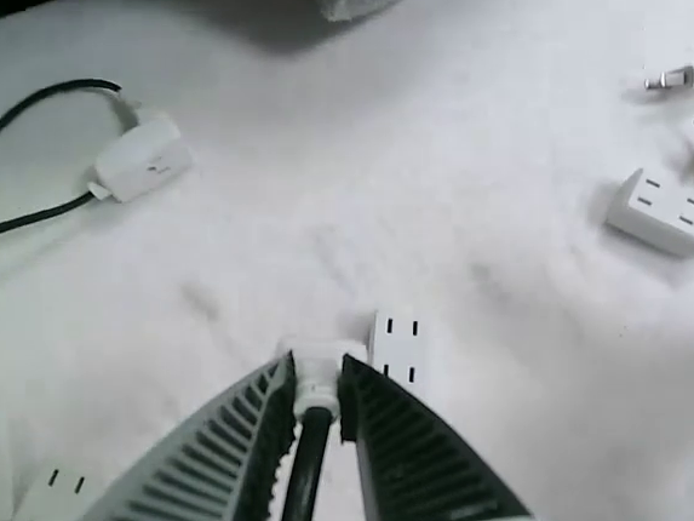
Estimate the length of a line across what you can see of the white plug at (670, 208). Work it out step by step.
Actual size ~ 3.1 cm
Opposite edges: (653, 244), (680, 188)
Size in the image = sqrt((680 - 653)**2 + (244 - 188)**2) = 62 px
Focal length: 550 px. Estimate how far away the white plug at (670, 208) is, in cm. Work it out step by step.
Distance = focal length * actual size / size in the image = 550 * 3.1 / 62 = 27.5 cm
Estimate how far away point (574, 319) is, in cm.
27.7
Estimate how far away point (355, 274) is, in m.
0.291
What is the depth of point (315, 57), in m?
0.346
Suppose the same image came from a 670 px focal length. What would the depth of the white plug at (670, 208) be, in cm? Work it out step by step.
Distance = focal length * actual size / size in the image = 670 * 3.1 / 62 = 33.5 cm
